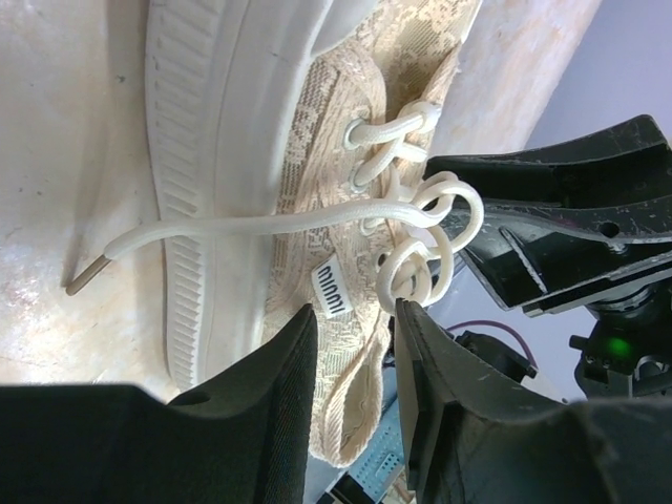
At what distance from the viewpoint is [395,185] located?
0.478ft

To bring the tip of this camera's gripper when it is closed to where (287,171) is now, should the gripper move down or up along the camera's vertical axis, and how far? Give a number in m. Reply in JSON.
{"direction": "up", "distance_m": 0.040}

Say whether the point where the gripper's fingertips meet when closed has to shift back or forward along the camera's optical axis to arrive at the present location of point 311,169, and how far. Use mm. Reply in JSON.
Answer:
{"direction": "back", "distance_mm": 31}

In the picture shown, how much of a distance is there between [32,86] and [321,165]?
6.7 centimetres

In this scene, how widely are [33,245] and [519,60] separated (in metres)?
0.385

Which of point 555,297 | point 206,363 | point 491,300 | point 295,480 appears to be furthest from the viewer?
point 491,300

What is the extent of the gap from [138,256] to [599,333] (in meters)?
0.301

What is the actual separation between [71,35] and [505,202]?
16.0 cm

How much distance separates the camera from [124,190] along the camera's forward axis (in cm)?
13.7

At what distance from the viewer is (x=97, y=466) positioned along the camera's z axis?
0.103ft

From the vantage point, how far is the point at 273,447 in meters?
0.068

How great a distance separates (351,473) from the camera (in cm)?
95.7

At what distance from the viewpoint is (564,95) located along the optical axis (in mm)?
619

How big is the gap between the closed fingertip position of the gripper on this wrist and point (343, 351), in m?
0.023

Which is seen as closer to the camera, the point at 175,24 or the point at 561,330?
the point at 175,24

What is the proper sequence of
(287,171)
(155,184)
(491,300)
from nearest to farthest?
(287,171)
(155,184)
(491,300)

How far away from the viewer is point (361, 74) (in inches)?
4.30

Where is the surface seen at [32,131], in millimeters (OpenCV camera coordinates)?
(-70, -28, 107)

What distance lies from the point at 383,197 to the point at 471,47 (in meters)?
0.194

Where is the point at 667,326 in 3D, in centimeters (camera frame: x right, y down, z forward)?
(21.7, 4.8, 28.2)

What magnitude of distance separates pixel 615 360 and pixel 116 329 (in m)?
0.303

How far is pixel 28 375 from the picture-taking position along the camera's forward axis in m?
0.146

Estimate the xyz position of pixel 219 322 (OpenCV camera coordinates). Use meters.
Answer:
(-0.041, 0.025, 0.164)

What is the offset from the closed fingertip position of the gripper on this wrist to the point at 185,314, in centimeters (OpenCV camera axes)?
(-6.5, 0.4, 2.6)

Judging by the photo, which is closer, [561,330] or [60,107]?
[60,107]

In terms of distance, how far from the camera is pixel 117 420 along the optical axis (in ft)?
0.109

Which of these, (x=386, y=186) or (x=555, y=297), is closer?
(x=386, y=186)
